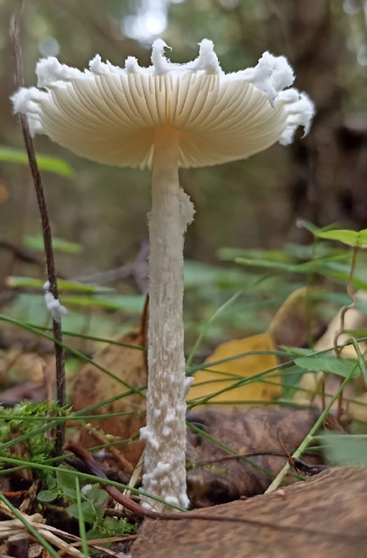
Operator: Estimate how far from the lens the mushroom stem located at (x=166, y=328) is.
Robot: About 0.195 meters.
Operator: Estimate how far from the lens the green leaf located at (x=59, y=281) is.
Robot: About 0.248 meters.
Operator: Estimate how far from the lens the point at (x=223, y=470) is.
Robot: About 0.202 meters.
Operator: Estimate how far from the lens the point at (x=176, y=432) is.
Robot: About 0.192 meters.
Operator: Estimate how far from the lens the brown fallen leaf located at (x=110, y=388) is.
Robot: About 0.227 meters.
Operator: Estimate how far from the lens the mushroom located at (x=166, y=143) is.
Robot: About 0.199 meters.
